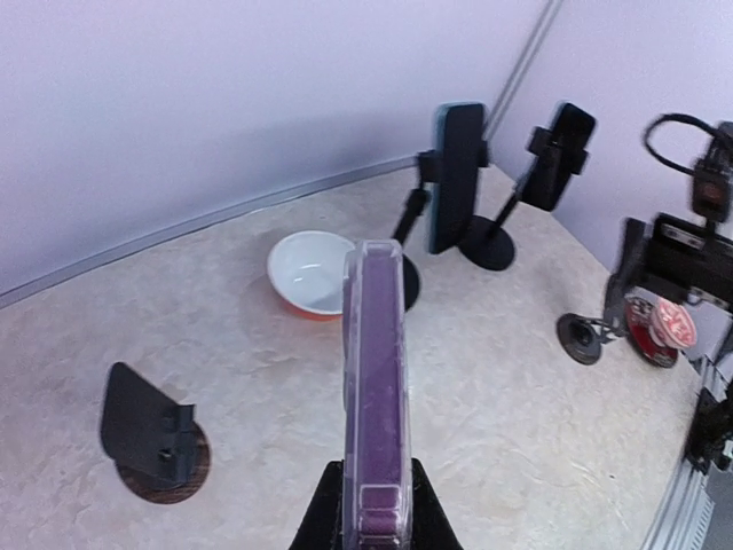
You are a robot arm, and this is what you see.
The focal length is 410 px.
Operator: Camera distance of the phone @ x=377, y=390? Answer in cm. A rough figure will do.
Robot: Approximately 7 centimetres.
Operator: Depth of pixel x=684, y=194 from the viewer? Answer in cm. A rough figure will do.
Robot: I'd say 62 centimetres.
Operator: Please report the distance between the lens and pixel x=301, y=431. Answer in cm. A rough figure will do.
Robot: It's about 38 centimetres away.
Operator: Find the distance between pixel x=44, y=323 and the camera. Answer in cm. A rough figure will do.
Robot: It's 35 centimetres away.
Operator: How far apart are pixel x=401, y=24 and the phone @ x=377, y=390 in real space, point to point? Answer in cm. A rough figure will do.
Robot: I'd say 57 centimetres.
